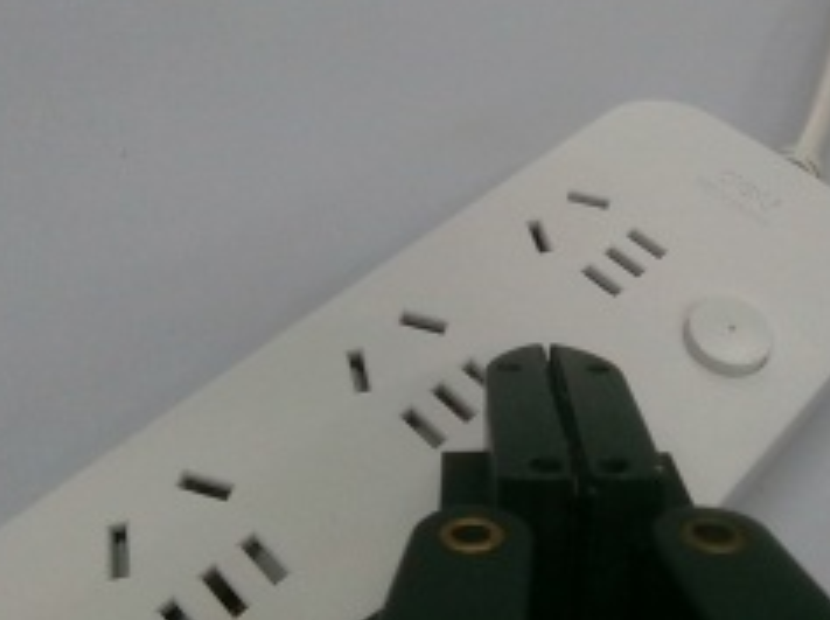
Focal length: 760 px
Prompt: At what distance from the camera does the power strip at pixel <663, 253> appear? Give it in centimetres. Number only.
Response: 13.7

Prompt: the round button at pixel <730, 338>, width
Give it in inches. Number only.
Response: 0.6

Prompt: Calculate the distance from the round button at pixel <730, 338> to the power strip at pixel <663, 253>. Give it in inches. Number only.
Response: 0.9

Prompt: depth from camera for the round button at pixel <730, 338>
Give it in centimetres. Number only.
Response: 12.4

